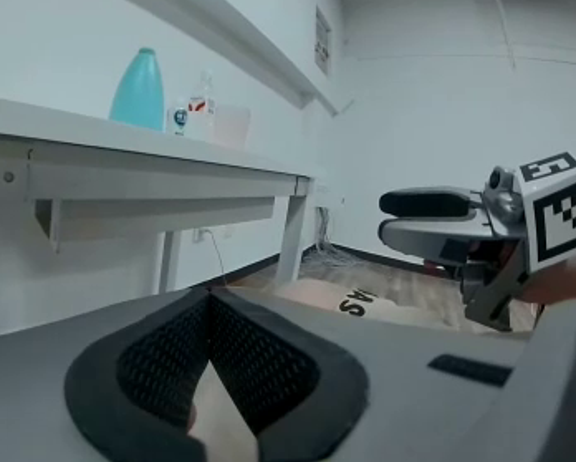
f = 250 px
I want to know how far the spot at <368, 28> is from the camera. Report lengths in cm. 229.7 cm
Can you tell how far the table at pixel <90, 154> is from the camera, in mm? 165 mm
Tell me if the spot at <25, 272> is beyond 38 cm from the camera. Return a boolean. True
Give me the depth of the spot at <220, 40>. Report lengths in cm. 98.9 cm
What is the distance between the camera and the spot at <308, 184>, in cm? 68.5 cm
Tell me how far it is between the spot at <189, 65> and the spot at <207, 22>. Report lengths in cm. 27.6 cm
